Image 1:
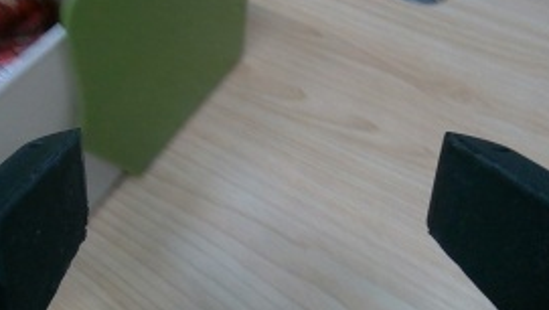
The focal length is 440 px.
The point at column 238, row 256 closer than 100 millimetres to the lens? No
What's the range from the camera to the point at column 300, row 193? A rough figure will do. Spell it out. Two hundred fifty millimetres
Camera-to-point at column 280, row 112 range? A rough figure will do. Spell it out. Two hundred eighty-two millimetres
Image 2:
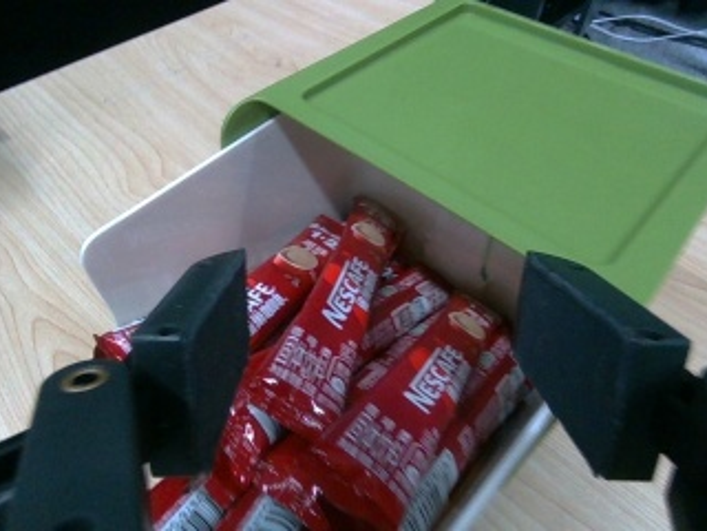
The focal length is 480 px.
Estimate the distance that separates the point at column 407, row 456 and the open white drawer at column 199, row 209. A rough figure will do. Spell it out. One hundred twelve millimetres
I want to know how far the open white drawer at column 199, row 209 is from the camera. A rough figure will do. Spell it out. One hundred seventy-five millimetres
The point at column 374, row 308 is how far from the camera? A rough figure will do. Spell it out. One hundred eighty-five millimetres
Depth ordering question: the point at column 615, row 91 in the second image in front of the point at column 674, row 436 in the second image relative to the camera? No
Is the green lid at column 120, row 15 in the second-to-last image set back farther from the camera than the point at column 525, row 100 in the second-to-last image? No
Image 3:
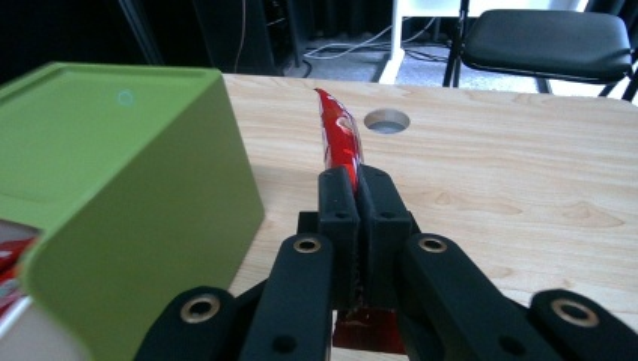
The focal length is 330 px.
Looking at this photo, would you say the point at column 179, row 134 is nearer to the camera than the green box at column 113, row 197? No
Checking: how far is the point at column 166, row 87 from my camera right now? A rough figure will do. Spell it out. One hundred eighty-five millimetres
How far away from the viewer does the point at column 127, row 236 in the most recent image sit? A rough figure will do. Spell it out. One hundred thirty-eight millimetres
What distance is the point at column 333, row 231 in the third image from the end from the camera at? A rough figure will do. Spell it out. Two hundred thirty-nine millimetres
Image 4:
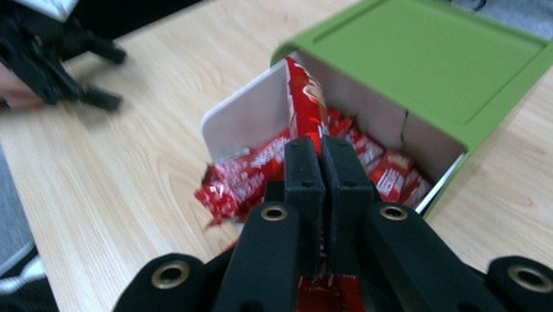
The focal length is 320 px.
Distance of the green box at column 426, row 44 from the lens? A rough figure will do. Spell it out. Two hundred sixteen millimetres
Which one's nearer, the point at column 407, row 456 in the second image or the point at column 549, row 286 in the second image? The point at column 549, row 286 in the second image
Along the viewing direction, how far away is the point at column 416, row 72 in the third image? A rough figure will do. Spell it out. One thousand six hundred forty-six millimetres
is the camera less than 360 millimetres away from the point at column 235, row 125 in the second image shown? Yes
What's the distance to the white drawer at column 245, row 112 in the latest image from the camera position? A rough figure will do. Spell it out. Two hundred twenty-eight millimetres
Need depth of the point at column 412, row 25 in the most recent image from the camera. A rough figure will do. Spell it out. Two hundred thirty-one millimetres
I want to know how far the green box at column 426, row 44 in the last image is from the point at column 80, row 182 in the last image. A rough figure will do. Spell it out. Three hundred thirty-five millimetres
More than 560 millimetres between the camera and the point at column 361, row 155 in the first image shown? No
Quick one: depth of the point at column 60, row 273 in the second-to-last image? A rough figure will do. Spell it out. One hundred eleven millimetres
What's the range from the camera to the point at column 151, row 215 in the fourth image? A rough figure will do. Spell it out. Two hundred ninety-two millimetres
